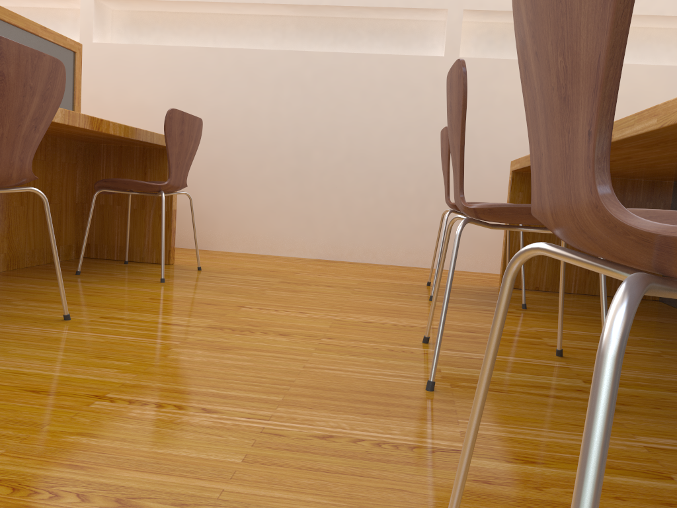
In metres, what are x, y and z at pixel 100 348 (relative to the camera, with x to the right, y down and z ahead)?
(-0.56, 0.22, 1.37)

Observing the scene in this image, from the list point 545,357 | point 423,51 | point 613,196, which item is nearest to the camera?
point 613,196

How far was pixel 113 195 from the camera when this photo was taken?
2830mm

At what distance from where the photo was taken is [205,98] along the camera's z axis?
11.5ft

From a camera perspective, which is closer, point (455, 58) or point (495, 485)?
point (495, 485)

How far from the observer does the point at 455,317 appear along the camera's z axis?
6.62 ft

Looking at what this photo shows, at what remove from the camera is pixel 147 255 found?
2836mm

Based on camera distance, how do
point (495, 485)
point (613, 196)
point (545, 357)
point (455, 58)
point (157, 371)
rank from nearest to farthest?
point (613, 196) → point (495, 485) → point (157, 371) → point (545, 357) → point (455, 58)

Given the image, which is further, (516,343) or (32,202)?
(32,202)

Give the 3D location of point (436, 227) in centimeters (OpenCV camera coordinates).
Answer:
(57, -15, 341)

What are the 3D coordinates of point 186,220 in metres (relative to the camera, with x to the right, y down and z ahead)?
(-0.93, -0.20, 3.59)

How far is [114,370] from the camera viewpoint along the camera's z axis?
3.98 feet

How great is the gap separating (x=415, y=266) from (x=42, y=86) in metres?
2.38

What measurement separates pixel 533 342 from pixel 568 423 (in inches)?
25.5

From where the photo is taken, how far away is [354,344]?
61.3 inches

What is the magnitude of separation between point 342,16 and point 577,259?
3.39 metres

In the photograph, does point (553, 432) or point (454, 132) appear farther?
point (454, 132)

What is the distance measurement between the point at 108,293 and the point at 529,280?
188 centimetres

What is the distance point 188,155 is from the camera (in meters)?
2.52

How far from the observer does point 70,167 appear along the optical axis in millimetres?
2716

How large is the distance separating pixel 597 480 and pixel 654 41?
3772 millimetres

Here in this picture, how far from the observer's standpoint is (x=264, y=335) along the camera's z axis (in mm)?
1597

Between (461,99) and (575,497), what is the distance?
1.02 meters
